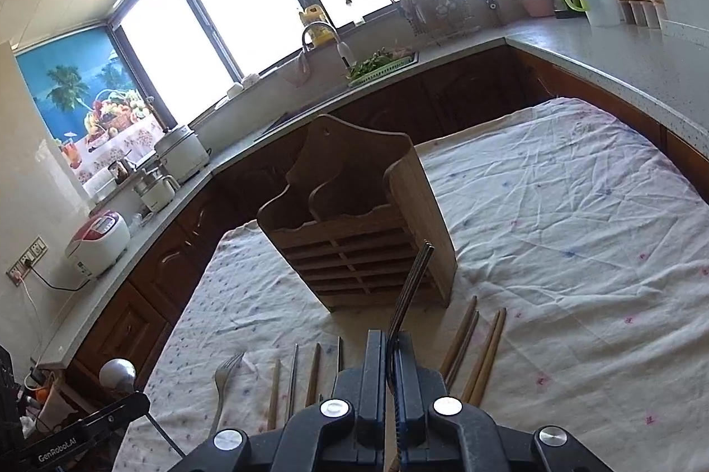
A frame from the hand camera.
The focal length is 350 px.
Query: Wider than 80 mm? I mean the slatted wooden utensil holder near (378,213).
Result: yes
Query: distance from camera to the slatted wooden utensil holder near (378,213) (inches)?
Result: around 10.3 in
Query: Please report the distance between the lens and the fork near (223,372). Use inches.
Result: around 14.0 in
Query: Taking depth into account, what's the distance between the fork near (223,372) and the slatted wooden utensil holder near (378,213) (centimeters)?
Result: around 27.0 cm
